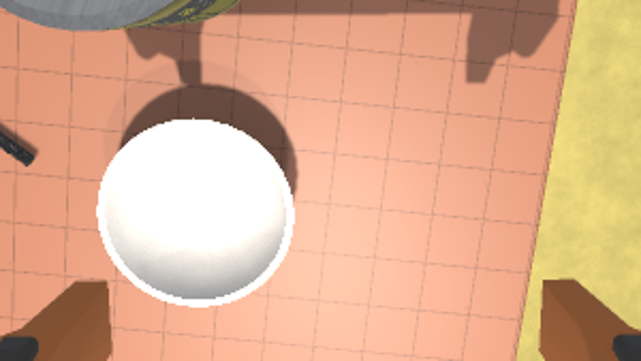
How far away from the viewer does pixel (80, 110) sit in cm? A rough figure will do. 25 cm
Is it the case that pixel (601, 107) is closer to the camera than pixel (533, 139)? No
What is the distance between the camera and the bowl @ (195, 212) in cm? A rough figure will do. 26 cm
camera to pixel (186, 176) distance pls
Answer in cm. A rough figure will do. 25 cm
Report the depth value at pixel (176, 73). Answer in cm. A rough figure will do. 24 cm
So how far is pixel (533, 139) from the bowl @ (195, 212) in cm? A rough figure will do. 16 cm
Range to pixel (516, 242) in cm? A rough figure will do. 27 cm
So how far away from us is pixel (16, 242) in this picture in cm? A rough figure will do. 27 cm
